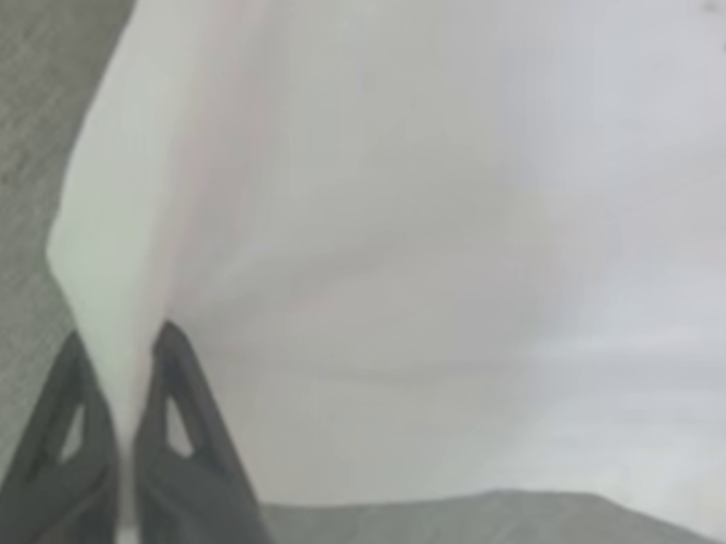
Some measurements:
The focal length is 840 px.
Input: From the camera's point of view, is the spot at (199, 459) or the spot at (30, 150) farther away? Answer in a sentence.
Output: Measured from the camera, the farther of the spot at (30, 150) and the spot at (199, 459) is the spot at (30, 150).
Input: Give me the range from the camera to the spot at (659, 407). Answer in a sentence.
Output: The depth at the spot at (659, 407) is 14.5 centimetres.
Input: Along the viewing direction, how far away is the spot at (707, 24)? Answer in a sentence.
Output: The camera is separated from the spot at (707, 24) by 13.2 centimetres.
